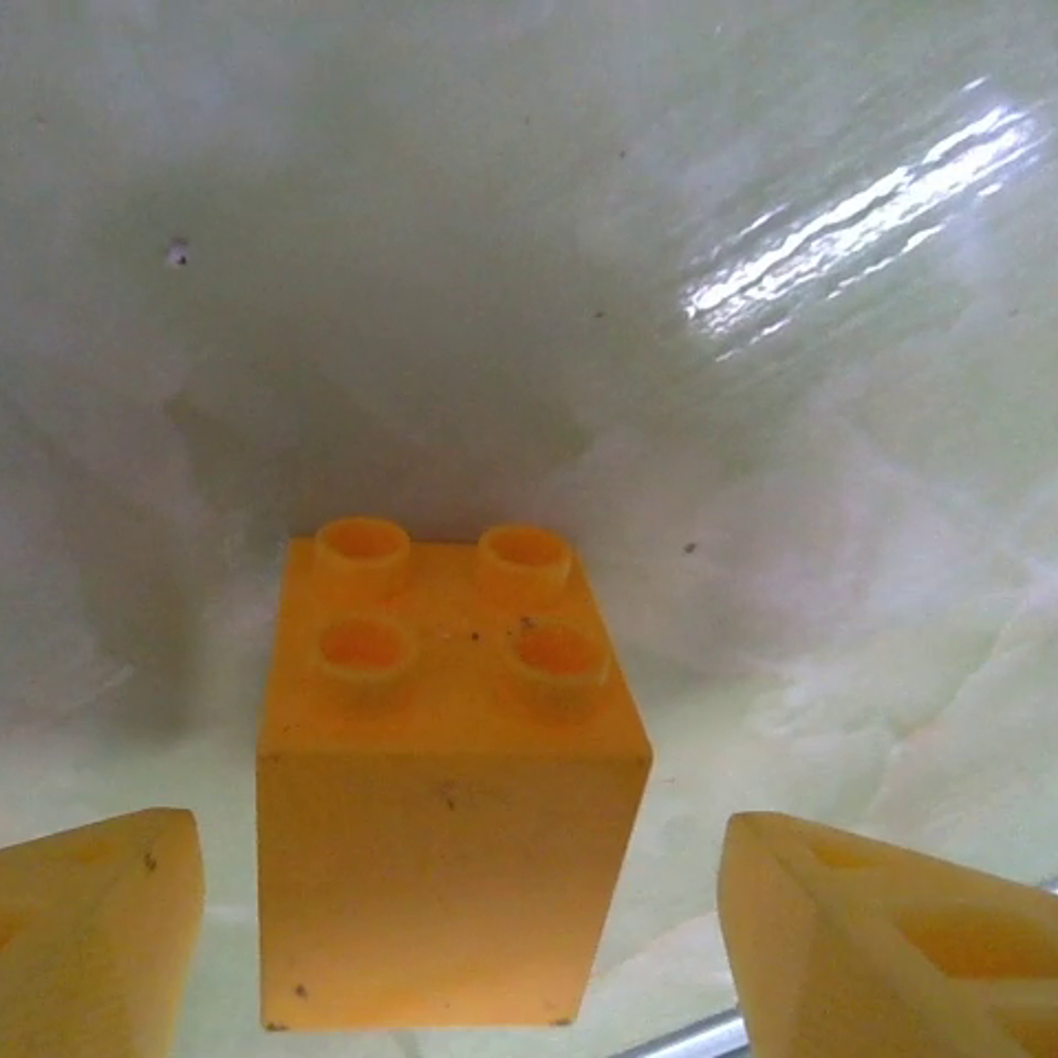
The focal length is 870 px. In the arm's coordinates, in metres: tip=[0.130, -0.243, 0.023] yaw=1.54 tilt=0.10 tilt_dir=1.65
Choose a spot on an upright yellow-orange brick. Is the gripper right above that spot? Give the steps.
Upright yellow-orange brick: pixel (450, 794)
Going straight down, the gripper lands at: (459, 798)
Offset right in the image ≈ -0.002 m
Offset up in the image ≈ 0.020 m
Image right, in the arm's axes = (cos(yaw), sin(yaw)) = (cos(1.54), sin(1.54)) = (0.031, 1.000)
Image up, in the arm's axes = (-sin(yaw), cos(yaw)) = (-1.000, 0.031)
Move = offset right × image right + offset up × image up = -0.002 × (0.031, 1.000) + 0.020 × (-1.000, 0.031) = (-0.020, -0.001) m
New position = tip + move = (0.130, -0.243) + (-0.020, -0.001) = (0.110, -0.244) m
Distance to move = √((-0.020)² + (-0.001)²) = 0.02002 m
Lined up (within 0.02 m)? 0.02002 ≥ 0.02, so no
